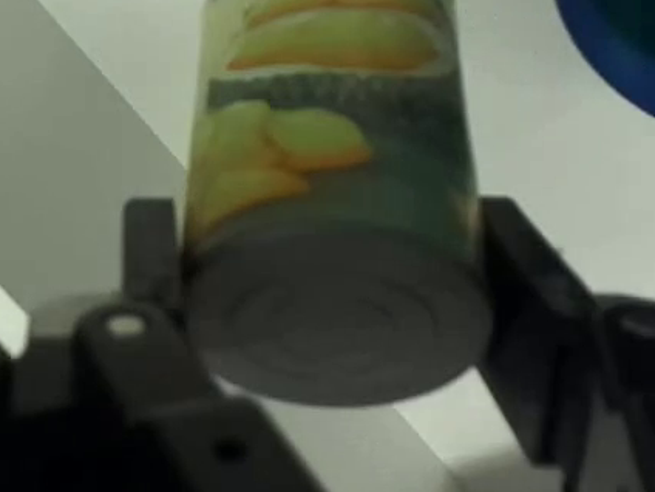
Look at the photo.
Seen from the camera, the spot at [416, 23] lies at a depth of 170 mm.
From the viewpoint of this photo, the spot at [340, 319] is 155 mm away.
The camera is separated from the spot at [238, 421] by 104 mm.
